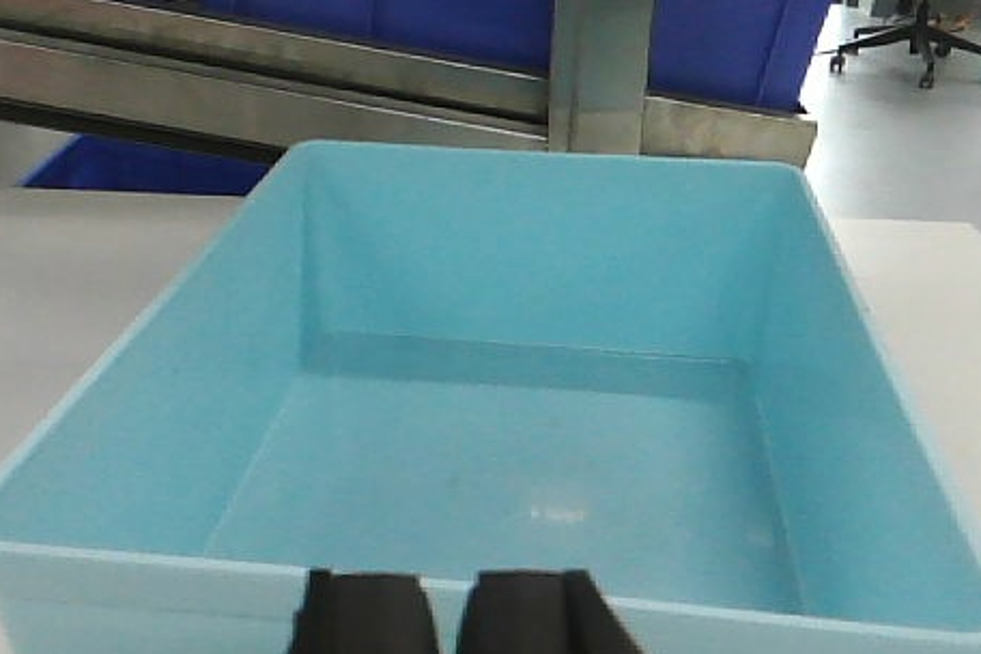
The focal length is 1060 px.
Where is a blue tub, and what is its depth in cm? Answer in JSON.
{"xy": [530, 459], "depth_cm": 45.6}
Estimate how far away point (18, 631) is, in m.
0.259
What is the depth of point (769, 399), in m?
0.481
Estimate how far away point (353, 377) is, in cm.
51.4
